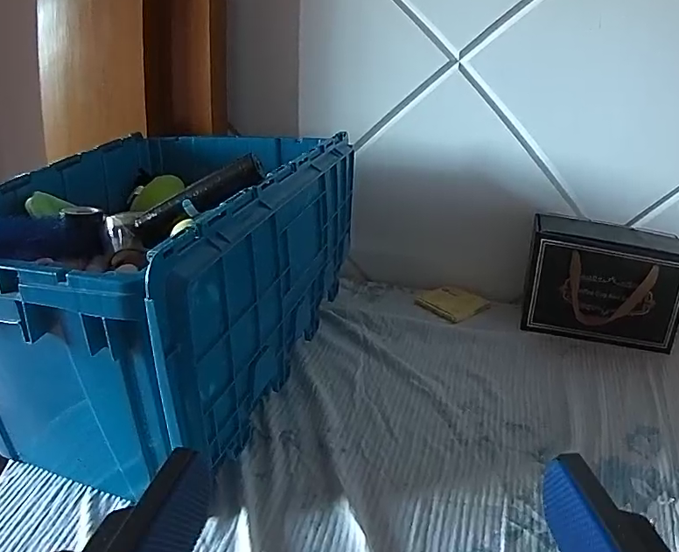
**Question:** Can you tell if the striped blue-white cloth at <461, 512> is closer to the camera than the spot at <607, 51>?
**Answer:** yes

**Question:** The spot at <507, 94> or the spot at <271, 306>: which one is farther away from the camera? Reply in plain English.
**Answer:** My answer is the spot at <507, 94>.

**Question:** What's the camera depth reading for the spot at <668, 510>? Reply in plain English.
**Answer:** Around 49.2 cm.

